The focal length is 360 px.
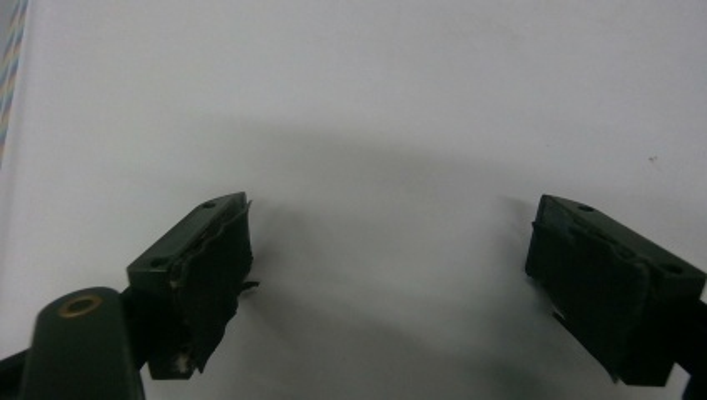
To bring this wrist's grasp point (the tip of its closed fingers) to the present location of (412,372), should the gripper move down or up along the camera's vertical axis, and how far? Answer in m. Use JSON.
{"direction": "down", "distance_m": 0.037}

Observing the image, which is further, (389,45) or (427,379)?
(389,45)

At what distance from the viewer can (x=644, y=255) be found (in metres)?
0.07

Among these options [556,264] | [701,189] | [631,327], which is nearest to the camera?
[631,327]

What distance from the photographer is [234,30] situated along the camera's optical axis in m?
0.14

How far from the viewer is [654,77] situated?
0.460ft

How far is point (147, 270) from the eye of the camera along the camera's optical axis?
6.4 centimetres

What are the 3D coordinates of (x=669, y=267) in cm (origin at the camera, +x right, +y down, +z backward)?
(5.8, 1.2, -6.6)

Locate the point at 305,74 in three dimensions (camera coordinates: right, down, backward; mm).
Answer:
(-18, -49, -139)

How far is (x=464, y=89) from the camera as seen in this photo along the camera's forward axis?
138mm

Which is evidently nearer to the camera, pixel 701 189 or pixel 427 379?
pixel 427 379

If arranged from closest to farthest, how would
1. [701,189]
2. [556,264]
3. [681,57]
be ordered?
[556,264], [701,189], [681,57]

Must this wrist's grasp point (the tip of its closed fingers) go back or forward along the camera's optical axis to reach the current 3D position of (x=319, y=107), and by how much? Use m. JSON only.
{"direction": "forward", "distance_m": 0.022}

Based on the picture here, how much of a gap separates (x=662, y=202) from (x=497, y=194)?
0.05m

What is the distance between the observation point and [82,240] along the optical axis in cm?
11.2

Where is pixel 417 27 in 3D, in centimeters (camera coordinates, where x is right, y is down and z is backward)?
(2.7, -7.1, -14.6)

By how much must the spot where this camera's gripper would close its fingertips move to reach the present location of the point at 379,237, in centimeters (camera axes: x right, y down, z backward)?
(-0.1, 0.2, 0.9)

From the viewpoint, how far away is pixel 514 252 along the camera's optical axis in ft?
0.34

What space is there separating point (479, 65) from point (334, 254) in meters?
0.10

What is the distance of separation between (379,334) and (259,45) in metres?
0.12

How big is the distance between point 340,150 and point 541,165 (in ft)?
0.22

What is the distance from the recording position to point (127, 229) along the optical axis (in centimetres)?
10.4

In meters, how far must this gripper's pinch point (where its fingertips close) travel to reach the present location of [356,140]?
0.04

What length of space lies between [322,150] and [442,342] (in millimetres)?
74

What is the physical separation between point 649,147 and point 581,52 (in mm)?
45

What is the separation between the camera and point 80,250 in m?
0.11

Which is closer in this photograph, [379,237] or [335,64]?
[379,237]
